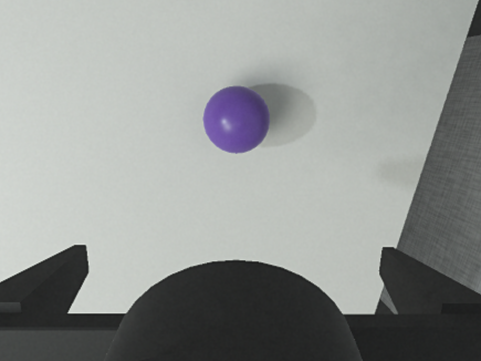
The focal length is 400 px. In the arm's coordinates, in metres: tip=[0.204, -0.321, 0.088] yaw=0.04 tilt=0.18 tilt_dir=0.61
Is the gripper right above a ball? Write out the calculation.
Ball: at (236, 119)
Going straight down, the gripper lands at: (205, 174)
Gap right in the image ≈ 0.015 m
Gap up in the image ≈ 0.041 m
Image right, in the arm's axes = (cos(yaw), sin(yaw)) = (cos(0.04), sin(0.04)) = (0.999, 0.040)
Image up, in the arm's axes = (-sin(yaw), cos(yaw)) = (-0.040, 0.999)
Move = gap right × image right + gap up × image up = 0.015 × (0.999, 0.040) + 0.041 × (-0.040, 0.999) = (0.013, 0.042) m
Goal = tip + move = (0.204, -0.321) + (0.013, 0.042) = (0.217, -0.279) m
Length of the move = √(0.013² + 0.042²) = 0.044 m
Lined up (within 0.02 m)? 0.044 ≥ 0.02, so no
